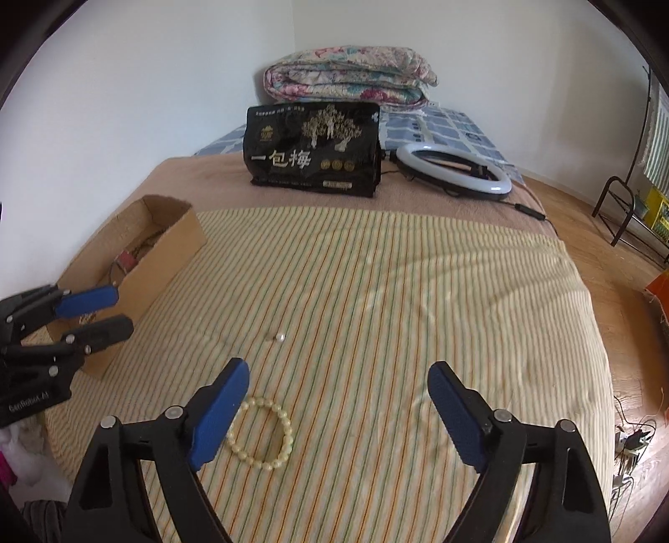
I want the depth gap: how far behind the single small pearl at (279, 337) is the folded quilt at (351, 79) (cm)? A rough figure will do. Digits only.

57

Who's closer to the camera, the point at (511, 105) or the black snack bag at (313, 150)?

black snack bag at (313, 150)

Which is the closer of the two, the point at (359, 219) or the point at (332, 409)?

point at (332, 409)

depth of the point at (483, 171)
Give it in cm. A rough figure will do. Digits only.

44

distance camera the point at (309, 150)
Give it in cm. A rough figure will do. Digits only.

37

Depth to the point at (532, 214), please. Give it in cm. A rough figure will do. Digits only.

37

